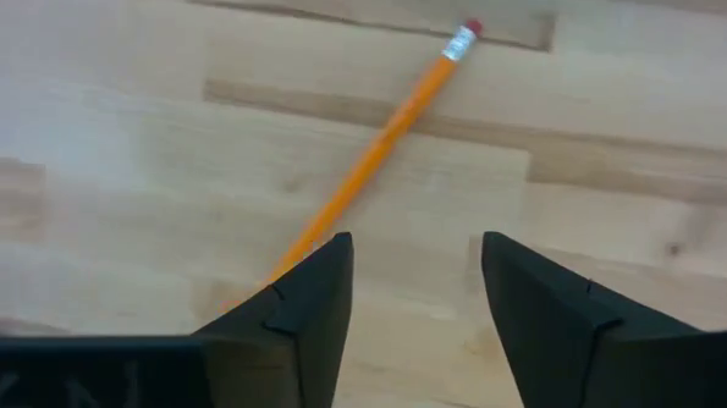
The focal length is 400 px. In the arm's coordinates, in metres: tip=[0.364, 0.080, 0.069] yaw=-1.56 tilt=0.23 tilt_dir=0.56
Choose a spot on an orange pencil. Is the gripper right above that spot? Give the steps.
Orange pencil: at (373, 152)
Going straight down, the gripper lands at: (434, 201)
Error right in the picture ≈ -0.029 m
Error up in the picture ≈ 0.023 m
Picture right, in the arm's axes = (cos(yaw), sin(yaw)) = (cos(-1.56), sin(-1.56)) = (0.011, -1.000)
Picture up, in the arm's axes = (-sin(yaw), cos(yaw)) = (1.000, 0.011)
Move = error right * picture right + error up * picture up = -0.029 * (0.011, -1.000) + 0.023 * (1.000, 0.011) = (0.023, 0.029) m
Goal = tip + move = (0.364, 0.080) + (0.023, 0.029) = (0.387, 0.109) m
Distance to move = sqrt(0.023^2 + 0.029^2) = 0.037 m
Lined up (within 0.02 m)? 0.037 >= 0.02, so no
